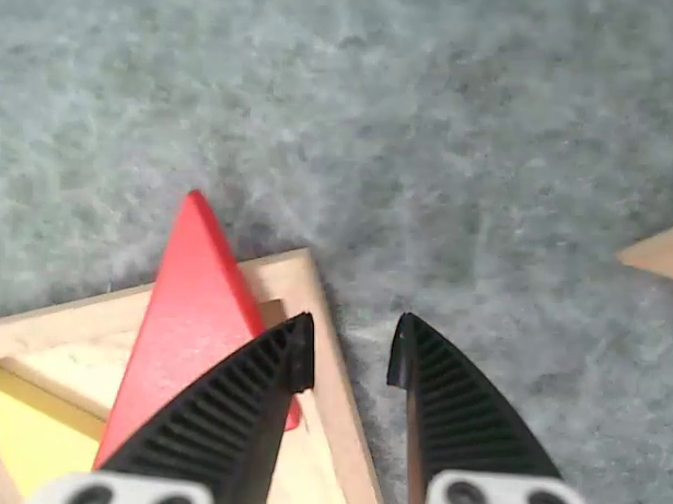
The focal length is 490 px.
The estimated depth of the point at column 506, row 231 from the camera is 13.1 cm.
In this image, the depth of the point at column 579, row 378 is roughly 14.2 cm.
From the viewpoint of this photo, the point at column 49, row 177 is 13.8 cm away.
